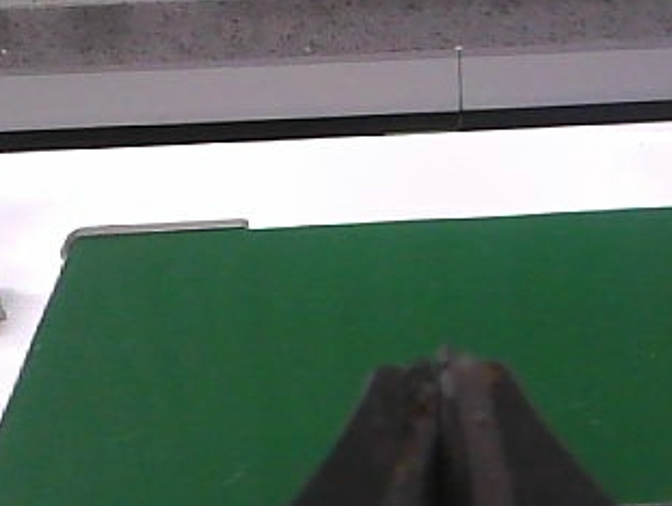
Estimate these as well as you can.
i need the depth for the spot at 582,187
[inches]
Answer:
22.3 in.
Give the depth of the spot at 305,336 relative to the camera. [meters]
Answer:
0.407 m.
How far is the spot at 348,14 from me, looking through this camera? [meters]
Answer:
0.571 m.
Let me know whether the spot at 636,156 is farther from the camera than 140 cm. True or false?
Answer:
False.
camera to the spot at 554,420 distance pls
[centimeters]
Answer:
36.3 cm.
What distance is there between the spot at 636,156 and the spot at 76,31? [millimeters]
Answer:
317 mm.
